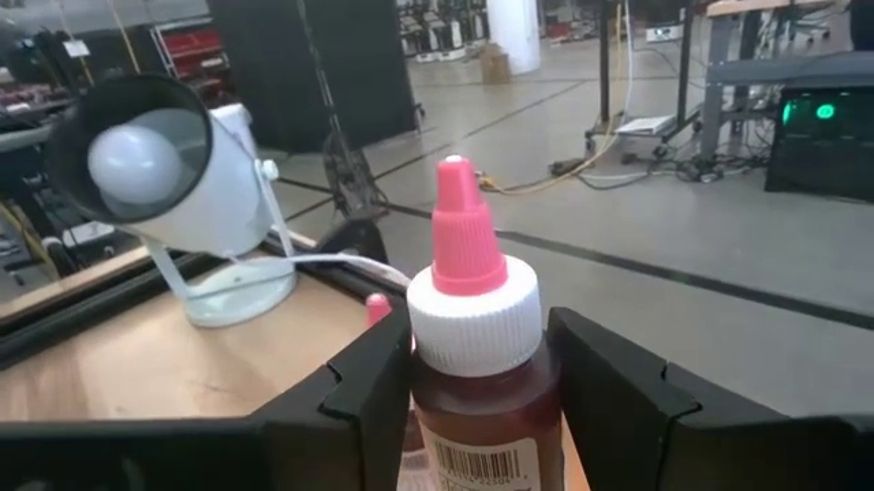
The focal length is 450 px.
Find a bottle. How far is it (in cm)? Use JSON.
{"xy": [484, 360], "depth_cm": 8.4}
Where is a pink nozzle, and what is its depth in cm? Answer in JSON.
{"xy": [469, 268], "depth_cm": 8.4}
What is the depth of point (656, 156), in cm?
269.3
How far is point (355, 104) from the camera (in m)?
3.759
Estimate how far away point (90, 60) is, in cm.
363.7
